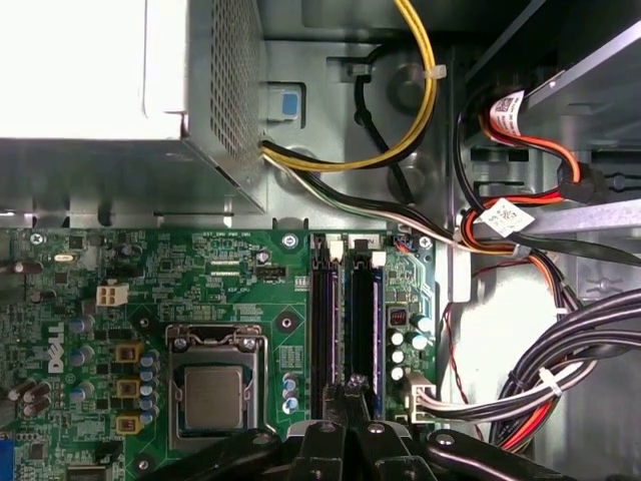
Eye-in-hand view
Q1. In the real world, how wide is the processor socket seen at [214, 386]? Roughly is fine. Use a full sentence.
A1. The span of the processor socket seen at [214, 386] from edge to edge is 3 centimeters.

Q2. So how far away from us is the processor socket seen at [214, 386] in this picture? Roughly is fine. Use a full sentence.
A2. The processor socket seen at [214, 386] sits 20 centimeters from the camera.

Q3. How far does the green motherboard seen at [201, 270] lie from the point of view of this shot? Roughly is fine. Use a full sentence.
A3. The camera sees the green motherboard seen at [201, 270] at a depth of 21 centimeters.

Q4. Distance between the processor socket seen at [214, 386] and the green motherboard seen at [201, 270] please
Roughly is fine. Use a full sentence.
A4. The Euclidean distance from the processor socket seen at [214, 386] to the green motherboard seen at [201, 270] measures 6 centimeters.

